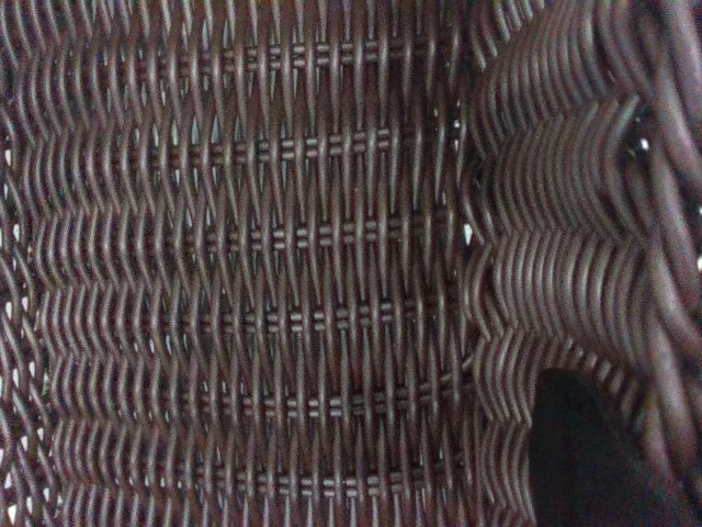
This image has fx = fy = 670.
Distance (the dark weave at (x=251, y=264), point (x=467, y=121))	7.7 centimeters
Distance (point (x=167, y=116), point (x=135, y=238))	3.9 centimeters
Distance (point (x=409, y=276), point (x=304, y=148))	4.8 centimeters
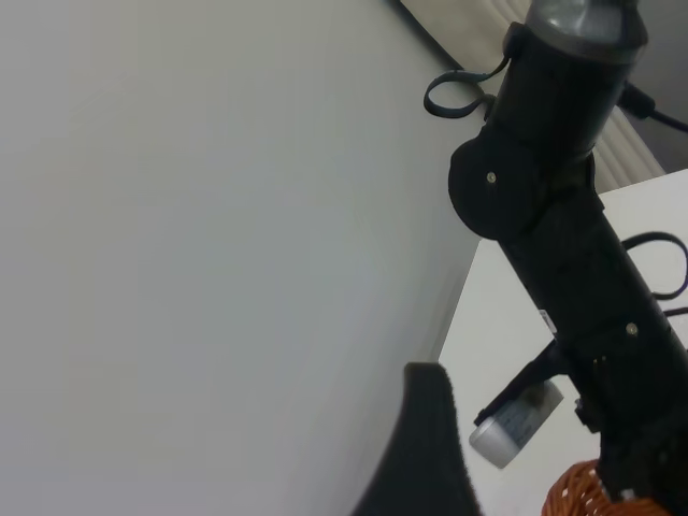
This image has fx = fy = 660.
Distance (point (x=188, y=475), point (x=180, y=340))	13.6 centimeters
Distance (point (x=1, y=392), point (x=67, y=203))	18.3 centimeters
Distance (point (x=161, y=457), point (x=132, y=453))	3.1 centimeters
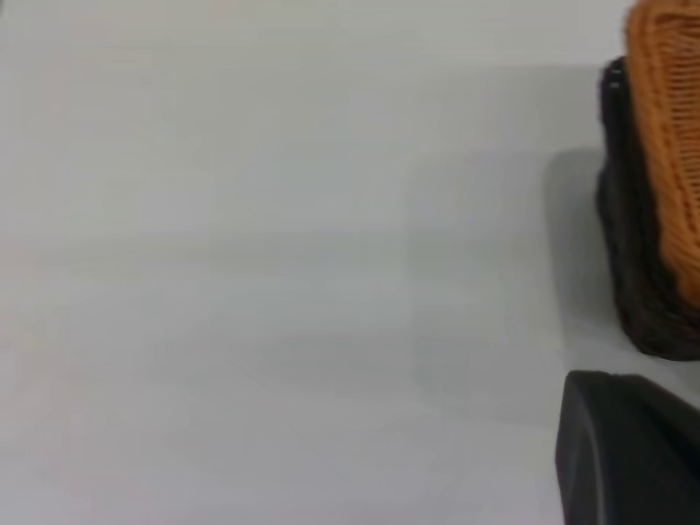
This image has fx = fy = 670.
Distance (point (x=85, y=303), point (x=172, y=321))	5.3 centimeters
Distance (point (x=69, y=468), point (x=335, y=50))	32.5 centimeters
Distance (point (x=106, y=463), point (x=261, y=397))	8.9 centimeters
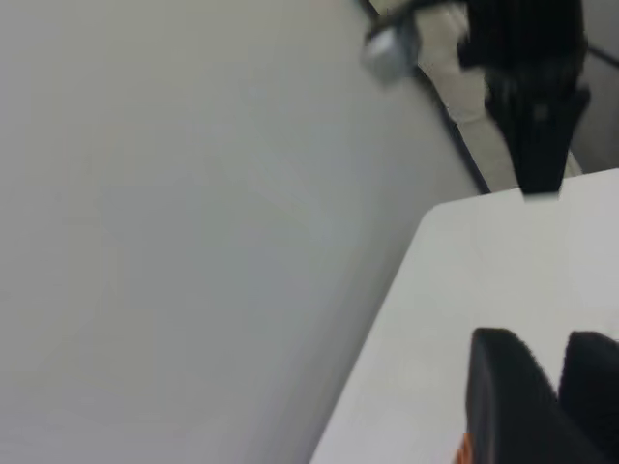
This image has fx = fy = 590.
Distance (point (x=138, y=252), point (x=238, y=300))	15.4 centimeters
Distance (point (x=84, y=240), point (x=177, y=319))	14.4 centimeters
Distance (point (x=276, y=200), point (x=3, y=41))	38.2 centimeters
